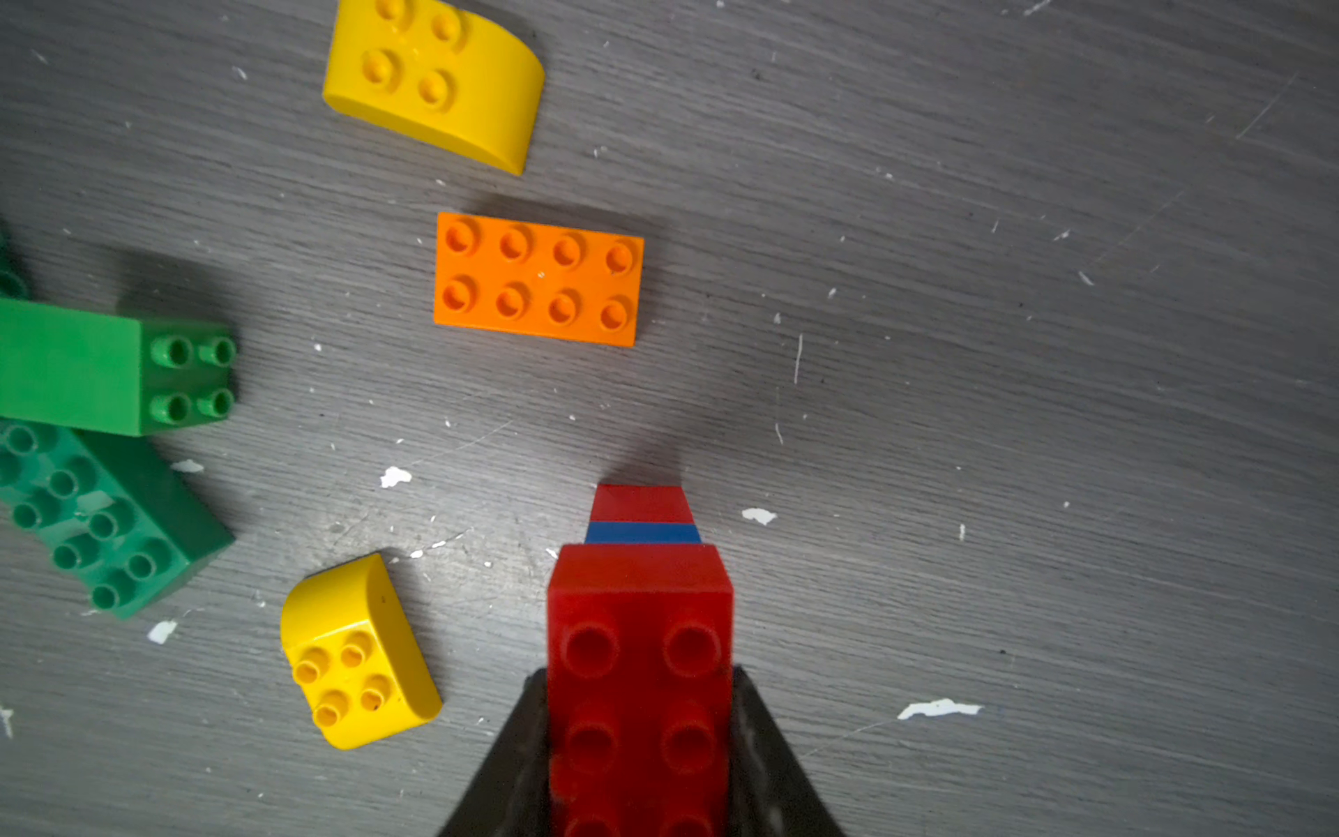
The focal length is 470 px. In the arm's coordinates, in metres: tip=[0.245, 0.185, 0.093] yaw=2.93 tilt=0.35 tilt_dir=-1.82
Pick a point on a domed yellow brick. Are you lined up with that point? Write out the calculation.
Domed yellow brick: at (434, 81)
Where the gripper would land: (648, 690)
Offset right in the image ≈ -0.061 m
Offset up in the image ≈ 0.135 m
Image right, in the arm's axes = (cos(yaw), sin(yaw)) = (cos(2.93), sin(2.93)) = (-0.978, 0.210)
Image up, in the arm's axes = (-sin(yaw), cos(yaw)) = (-0.210, -0.978)
Move = offset right * image right + offset up * image up = -0.061 * (-0.978, 0.210) + 0.135 * (-0.210, -0.978) = (0.031, -0.145) m
New position = tip + move = (0.245, 0.185) + (0.031, -0.145) = (0.276, 0.040) m
Distance to move = sqrt(0.031^2 + (-0.145)^2) = 0.148 m
Lined up (within 0.02 m)? 0.148 >= 0.02, so no
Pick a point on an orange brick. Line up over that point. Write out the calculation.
Orange brick: at (538, 280)
Where the gripper would land: (648, 690)
Offset right in the image ≈ -0.034 m
Offset up in the image ≈ 0.085 m
Image right, in the arm's axes = (cos(yaw), sin(yaw)) = (cos(2.93), sin(2.93)) = (-0.978, 0.210)
Image up, in the arm's axes = (-sin(yaw), cos(yaw)) = (-0.210, -0.978)
Move = offset right * image right + offset up * image up = -0.034 * (-0.978, 0.210) + 0.085 * (-0.210, -0.978) = (0.015, -0.090) m
New position = tip + move = (0.245, 0.185) + (0.015, -0.090) = (0.260, 0.095) m
Distance to move = sqrt(0.015^2 + (-0.090)^2) = 0.091 m
Lined up already (within 0.02 m)? 0.091 >= 0.02, so no
